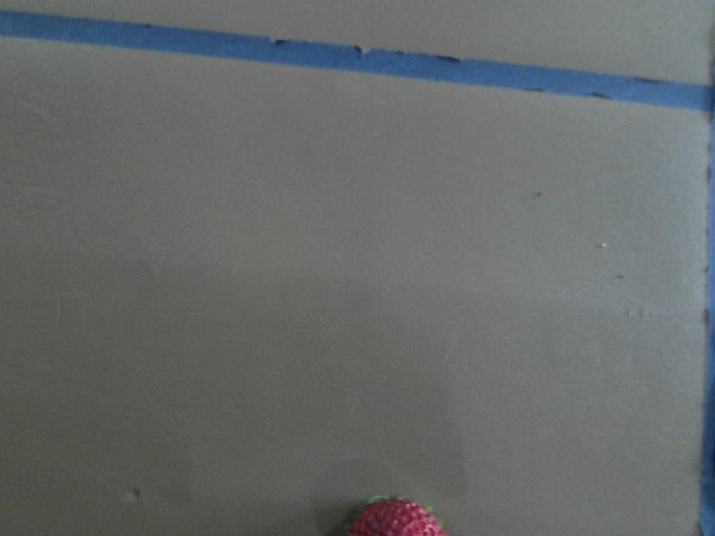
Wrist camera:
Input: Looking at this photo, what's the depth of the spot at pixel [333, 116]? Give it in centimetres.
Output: About 18.6 cm.
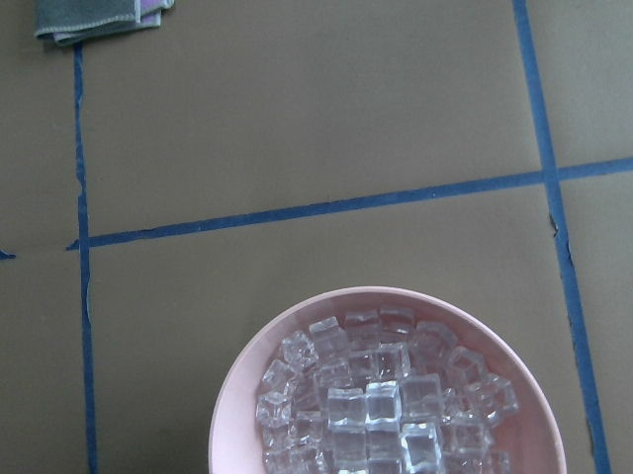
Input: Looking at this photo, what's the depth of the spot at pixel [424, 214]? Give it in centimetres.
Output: About 36.7 cm.
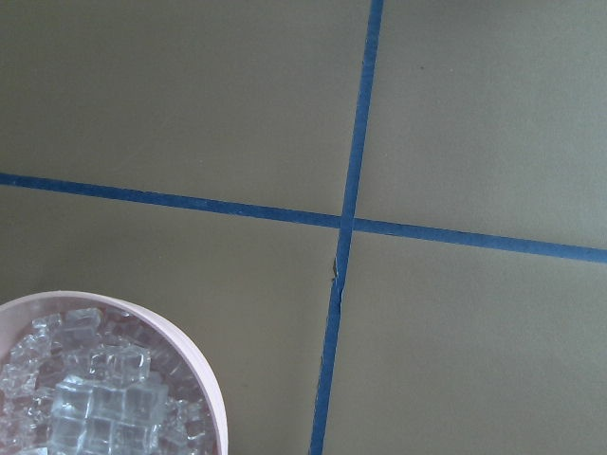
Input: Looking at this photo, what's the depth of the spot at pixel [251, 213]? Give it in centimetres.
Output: About 36.1 cm.
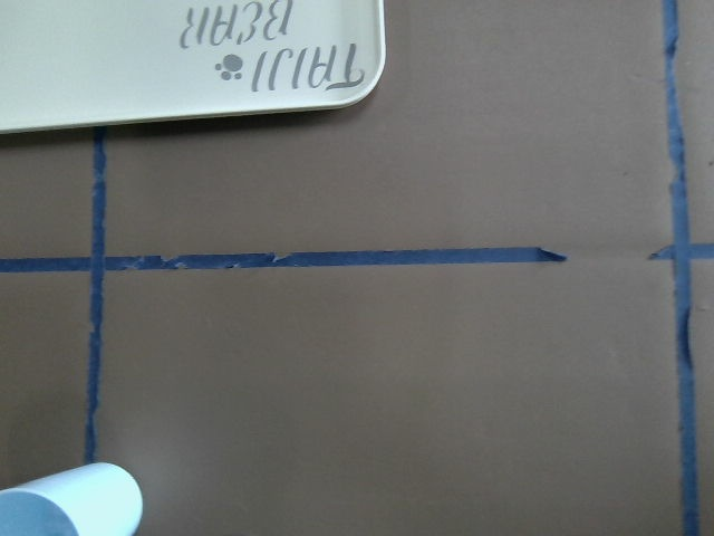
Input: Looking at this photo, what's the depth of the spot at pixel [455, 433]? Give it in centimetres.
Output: About 33.9 cm.
